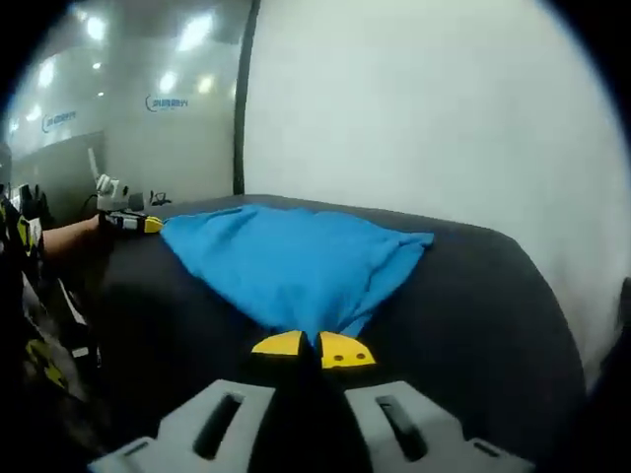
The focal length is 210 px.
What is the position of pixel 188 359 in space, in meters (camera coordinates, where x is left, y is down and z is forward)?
(0.076, 0.075, 0.094)

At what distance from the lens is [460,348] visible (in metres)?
0.099

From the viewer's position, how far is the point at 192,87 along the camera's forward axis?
755mm

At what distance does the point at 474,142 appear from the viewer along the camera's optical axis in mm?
392

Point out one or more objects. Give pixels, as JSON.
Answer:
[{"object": "cloth", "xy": [286, 261]}]

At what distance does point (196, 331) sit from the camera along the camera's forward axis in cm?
12.0

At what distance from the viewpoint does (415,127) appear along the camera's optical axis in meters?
0.498

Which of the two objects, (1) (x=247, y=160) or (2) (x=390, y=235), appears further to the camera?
(1) (x=247, y=160)

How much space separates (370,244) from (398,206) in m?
0.421

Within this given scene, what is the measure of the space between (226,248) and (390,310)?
189 millimetres

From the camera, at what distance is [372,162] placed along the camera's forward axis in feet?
2.052

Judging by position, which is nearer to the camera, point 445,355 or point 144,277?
point 445,355

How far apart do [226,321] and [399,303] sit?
0.460 ft

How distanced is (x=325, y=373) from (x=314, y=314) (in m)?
0.067

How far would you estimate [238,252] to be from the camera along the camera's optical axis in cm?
22.2

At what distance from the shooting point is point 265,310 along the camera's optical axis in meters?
0.139

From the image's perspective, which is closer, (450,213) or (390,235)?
(390,235)

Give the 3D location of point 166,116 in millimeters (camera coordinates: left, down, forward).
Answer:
(739, -599, 717)
